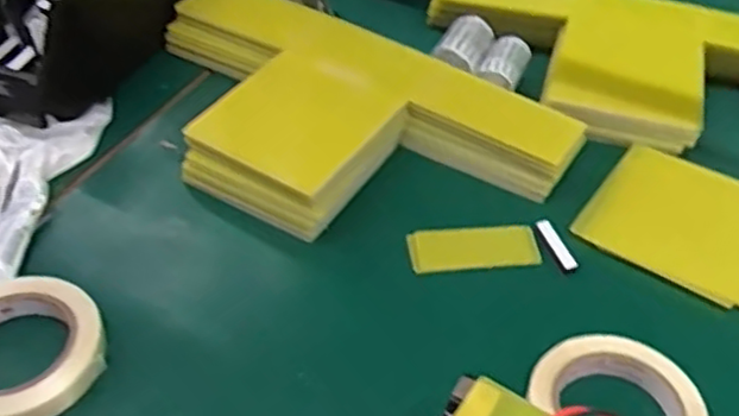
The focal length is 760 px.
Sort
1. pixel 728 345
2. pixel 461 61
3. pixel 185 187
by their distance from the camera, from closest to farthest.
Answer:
pixel 728 345
pixel 185 187
pixel 461 61

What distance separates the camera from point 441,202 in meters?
0.652

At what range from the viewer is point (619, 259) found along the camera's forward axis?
0.608m

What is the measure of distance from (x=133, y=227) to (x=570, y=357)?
1.156ft

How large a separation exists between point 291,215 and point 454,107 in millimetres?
205

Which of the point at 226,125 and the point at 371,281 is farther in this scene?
the point at 226,125

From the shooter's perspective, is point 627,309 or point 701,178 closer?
point 627,309

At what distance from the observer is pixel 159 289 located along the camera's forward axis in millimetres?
586

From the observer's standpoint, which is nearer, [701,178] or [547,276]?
[547,276]

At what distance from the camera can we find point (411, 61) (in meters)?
0.736

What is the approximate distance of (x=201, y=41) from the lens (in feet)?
2.485

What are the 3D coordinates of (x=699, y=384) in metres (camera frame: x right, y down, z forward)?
(0.228, 0.122, 0.524)

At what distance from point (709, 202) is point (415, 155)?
0.256m

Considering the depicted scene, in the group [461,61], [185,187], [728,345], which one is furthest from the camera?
[461,61]

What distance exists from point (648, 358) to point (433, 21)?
18.30 inches

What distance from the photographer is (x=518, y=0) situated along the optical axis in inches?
32.33

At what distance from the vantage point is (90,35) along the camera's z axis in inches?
28.52

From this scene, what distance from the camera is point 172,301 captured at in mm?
582

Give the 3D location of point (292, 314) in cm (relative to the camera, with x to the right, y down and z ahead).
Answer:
(-5.8, 8.0, 57.8)

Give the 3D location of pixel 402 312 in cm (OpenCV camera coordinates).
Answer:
(2.5, 7.8, 57.7)

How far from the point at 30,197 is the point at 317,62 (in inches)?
11.07

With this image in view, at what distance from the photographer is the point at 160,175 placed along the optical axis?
654 millimetres

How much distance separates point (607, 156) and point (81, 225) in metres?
0.457
